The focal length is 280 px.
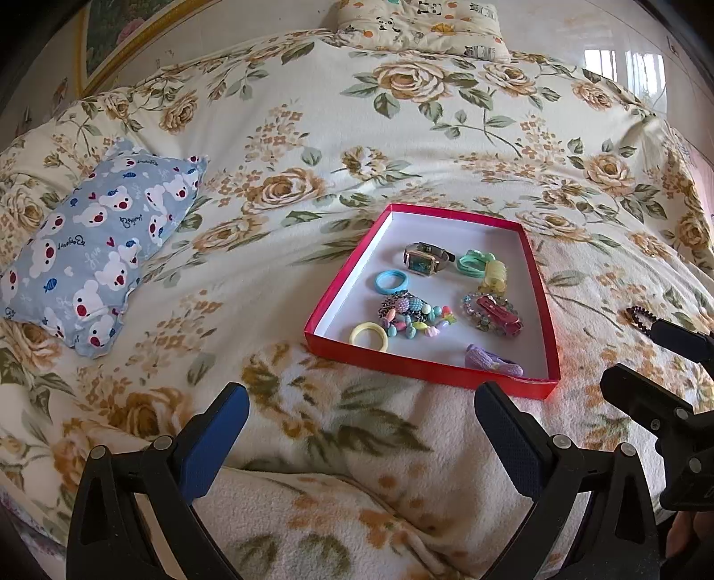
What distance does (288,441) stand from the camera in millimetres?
208

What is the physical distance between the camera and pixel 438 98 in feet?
1.593

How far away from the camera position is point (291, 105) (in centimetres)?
49.0

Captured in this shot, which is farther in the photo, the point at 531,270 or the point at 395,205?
the point at 395,205

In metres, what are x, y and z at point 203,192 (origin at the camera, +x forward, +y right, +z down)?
(0.564, -0.398, -0.285)

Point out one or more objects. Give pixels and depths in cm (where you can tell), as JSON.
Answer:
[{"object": "purple hair tie", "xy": [491, 362]}, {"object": "white floor", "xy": [529, 312], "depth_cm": 25.6}, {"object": "sparkly bracelet", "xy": [471, 308]}, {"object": "blue hair ring", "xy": [391, 282]}, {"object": "square-faced wristwatch", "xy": [425, 260], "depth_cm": 31.2}, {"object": "yellow hair ring", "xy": [368, 337]}]

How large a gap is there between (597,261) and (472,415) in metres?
0.336

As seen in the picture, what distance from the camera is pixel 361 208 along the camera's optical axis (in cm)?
50.1

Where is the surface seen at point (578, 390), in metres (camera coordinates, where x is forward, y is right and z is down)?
(0.179, 0.188, 0.074)

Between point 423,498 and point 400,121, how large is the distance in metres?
0.656

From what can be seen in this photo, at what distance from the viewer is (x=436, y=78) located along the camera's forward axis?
0.464m

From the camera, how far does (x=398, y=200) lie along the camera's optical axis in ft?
1.642

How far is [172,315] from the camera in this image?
34.0 cm

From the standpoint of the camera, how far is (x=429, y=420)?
0.195 m

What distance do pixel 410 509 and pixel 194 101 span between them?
91.2cm

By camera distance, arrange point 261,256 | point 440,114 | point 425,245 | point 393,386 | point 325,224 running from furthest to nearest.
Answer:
point 440,114, point 325,224, point 261,256, point 425,245, point 393,386

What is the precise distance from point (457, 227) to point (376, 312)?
225 millimetres

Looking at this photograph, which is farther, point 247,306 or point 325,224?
point 325,224
